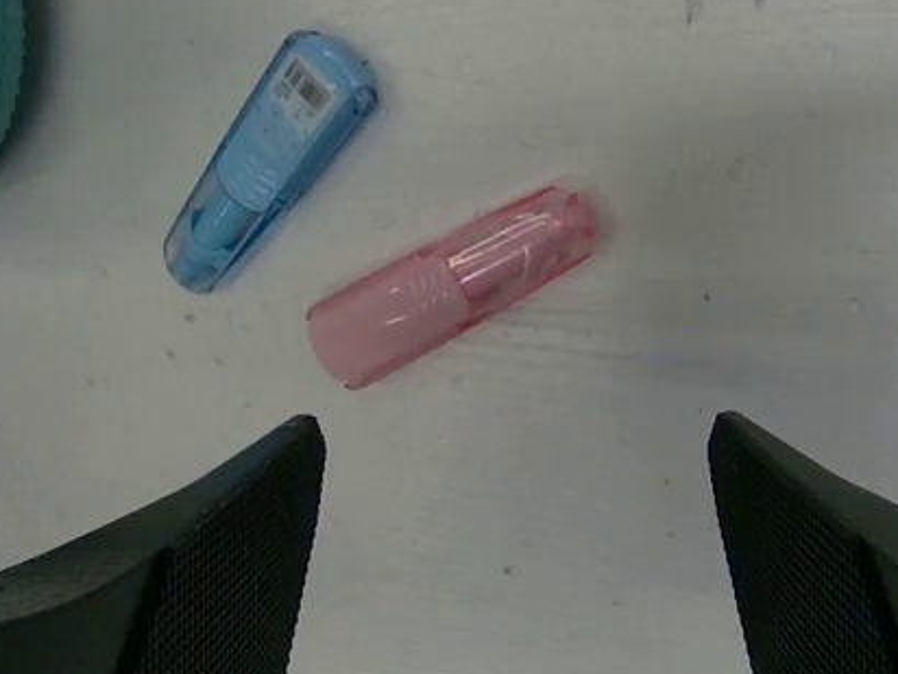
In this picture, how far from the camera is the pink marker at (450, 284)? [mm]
217 millimeters
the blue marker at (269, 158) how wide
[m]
0.025 meters
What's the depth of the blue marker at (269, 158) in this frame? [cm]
22.2 centimeters
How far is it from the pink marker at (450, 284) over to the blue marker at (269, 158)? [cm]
5.8 centimeters
